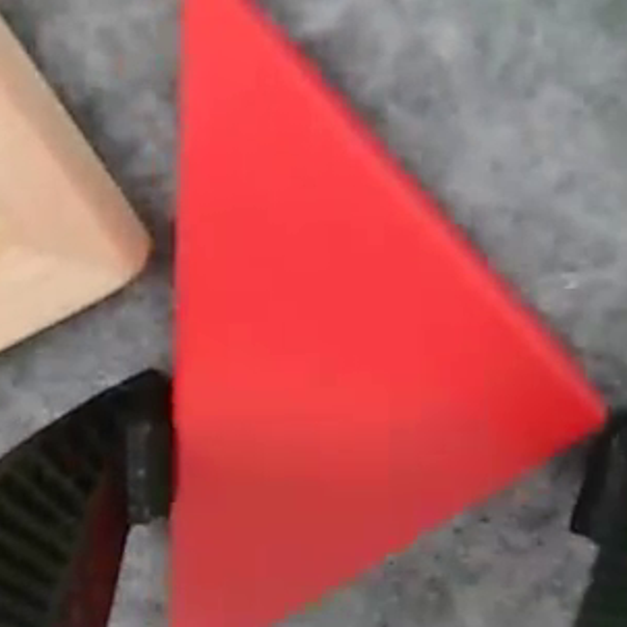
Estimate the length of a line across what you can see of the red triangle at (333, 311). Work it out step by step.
True size ≈ 3.9 cm
Endpoints: (178, 309), (529, 315)
Size in the image = √((529 - 178)² + (315 - 309)²) = 351 px
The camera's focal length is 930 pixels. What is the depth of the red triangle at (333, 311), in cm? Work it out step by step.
Distance from the camera = focal length × true size / size in the image = 930 × 3.9 / 351 = 10.3 cm
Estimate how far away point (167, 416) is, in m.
0.11
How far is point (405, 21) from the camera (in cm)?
9.4
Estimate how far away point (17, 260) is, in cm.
10.1
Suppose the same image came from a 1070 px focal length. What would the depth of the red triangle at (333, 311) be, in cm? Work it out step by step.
Distance from the camera = focal length × true size / size in the image = 1070 × 3.9 / 351 = 11.9 cm
